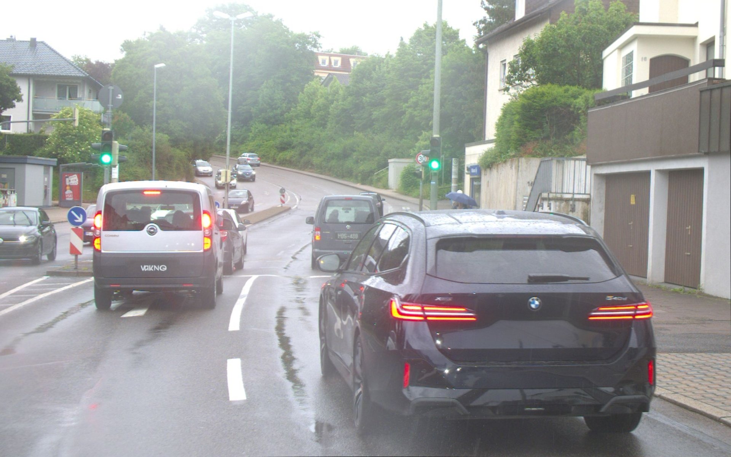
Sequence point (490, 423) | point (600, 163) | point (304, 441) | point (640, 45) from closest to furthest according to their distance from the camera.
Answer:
point (490, 423)
point (304, 441)
point (600, 163)
point (640, 45)

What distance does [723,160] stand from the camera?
71.6ft

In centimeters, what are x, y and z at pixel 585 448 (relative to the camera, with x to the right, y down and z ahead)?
(127, 127, 742)

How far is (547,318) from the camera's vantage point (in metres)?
7.39

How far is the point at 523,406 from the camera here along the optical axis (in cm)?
740

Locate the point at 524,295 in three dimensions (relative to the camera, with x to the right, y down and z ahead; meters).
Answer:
(0.92, 0.40, 7.43)

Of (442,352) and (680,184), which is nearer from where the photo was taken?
(442,352)

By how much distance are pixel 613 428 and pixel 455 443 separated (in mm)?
943

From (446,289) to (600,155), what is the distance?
2276 cm

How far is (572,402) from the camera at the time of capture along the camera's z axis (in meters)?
7.42

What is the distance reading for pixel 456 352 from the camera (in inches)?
292

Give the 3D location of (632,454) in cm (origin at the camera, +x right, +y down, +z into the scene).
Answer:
(157, 133, 758)

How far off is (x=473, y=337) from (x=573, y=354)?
60cm

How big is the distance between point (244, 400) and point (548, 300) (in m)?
3.61

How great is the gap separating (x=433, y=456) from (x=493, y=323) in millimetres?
817

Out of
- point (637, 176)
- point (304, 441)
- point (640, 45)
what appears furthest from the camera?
point (640, 45)

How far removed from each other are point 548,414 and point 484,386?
15.2 inches

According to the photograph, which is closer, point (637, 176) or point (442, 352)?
point (442, 352)

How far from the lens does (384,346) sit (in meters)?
7.36

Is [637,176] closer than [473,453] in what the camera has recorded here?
No

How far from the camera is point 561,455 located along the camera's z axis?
24.2ft

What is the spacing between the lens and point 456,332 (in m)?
7.42

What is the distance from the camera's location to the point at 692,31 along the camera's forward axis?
32791 mm
